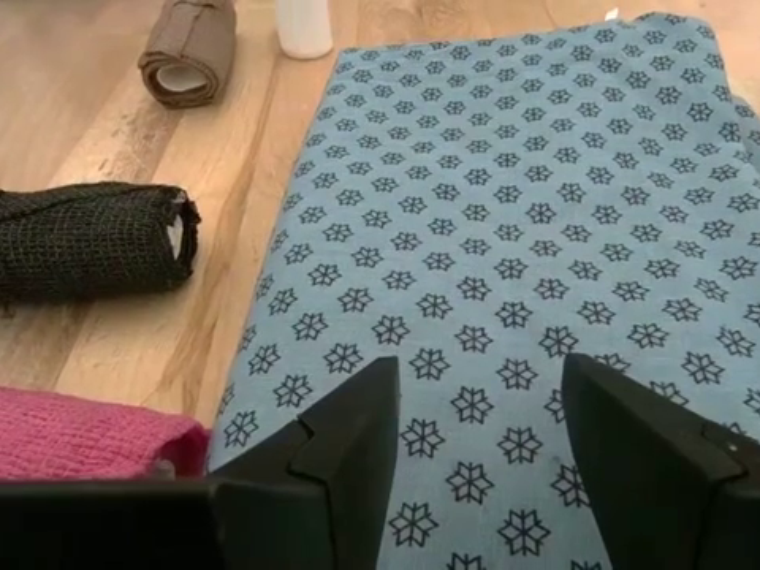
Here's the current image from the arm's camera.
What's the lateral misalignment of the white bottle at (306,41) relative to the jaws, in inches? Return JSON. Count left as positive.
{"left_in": 3.4}
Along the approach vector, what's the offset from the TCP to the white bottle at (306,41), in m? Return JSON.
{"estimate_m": 0.239}
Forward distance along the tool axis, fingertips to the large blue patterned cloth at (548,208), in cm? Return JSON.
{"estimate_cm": 7.4}
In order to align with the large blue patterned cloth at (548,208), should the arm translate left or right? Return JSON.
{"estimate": "right"}
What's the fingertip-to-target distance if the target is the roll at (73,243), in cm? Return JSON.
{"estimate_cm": 14.0}
